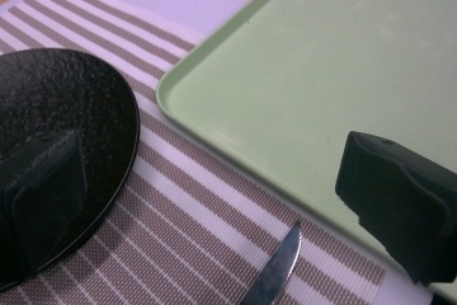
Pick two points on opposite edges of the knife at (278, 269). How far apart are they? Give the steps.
True size ~ 1.4 cm
Edge pixels: (268, 262), (289, 276)
Apparent size = sqrt((289 - 268)**2 + (276 - 262)**2) = 25 px
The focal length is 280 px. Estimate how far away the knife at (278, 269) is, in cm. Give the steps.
Depth = focal length * true size / apparent size = 280 * 1.4 / 25 = 15.7 cm
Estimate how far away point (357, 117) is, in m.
0.210
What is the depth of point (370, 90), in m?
0.223
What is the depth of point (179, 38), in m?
0.282
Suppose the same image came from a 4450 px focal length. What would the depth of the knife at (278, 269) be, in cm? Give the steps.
Depth = focal length * true size / apparent size = 4450 * 1.4 / 25 = 249.2 cm
